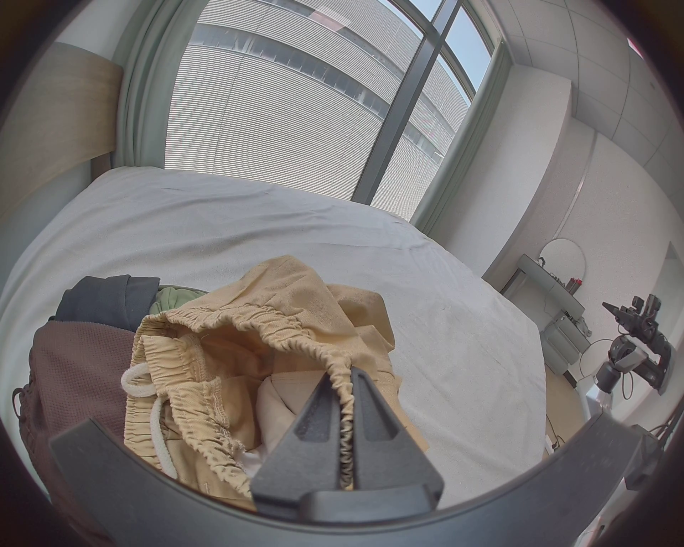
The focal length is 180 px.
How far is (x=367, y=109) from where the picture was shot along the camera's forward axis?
1.04 m

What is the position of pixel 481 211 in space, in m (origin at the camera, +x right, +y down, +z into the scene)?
(1.509, -0.669, 1.635)

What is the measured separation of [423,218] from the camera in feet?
5.91

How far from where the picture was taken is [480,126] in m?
1.32

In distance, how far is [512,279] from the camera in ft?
6.07

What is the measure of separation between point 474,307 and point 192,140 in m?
1.47

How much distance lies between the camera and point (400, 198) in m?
1.63

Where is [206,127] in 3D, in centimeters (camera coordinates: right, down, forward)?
(-68.7, -74.5, 64.6)

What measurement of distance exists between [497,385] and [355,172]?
1.51m

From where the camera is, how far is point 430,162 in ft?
5.00

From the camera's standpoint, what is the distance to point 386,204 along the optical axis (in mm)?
1587

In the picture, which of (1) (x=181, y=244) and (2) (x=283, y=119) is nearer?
(1) (x=181, y=244)

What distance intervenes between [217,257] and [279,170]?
3.180 feet

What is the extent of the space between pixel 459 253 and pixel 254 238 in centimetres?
213.0

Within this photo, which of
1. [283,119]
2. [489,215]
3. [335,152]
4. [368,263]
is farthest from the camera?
[489,215]

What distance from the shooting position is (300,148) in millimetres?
1009

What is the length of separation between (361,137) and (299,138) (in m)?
0.48

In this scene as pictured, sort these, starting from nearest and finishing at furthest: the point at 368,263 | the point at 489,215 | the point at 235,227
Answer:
the point at 235,227 < the point at 368,263 < the point at 489,215

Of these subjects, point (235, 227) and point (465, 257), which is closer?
point (235, 227)

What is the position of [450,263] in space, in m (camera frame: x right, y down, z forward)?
(0.608, -0.057, 0.945)

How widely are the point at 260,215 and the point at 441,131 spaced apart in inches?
72.90

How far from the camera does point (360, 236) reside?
690 mm

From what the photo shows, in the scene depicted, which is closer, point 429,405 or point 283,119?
point 429,405
